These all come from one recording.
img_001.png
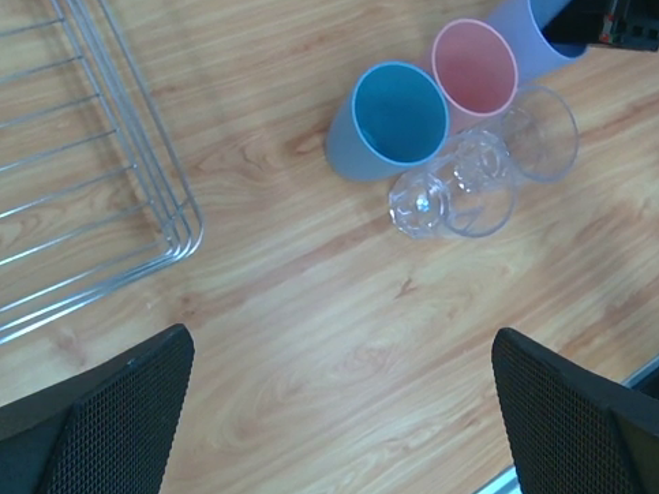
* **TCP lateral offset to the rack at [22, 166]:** 9 in to the left
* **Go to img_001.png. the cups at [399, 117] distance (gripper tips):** 13 in
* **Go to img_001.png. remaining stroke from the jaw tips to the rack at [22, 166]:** 9 in
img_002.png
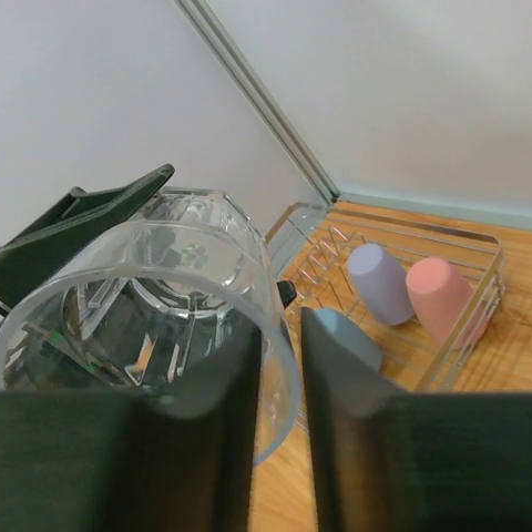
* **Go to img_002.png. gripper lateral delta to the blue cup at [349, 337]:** 3 in to the right
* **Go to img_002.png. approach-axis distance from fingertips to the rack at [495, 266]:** 9 in
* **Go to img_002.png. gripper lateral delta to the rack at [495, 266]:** 9 in to the right
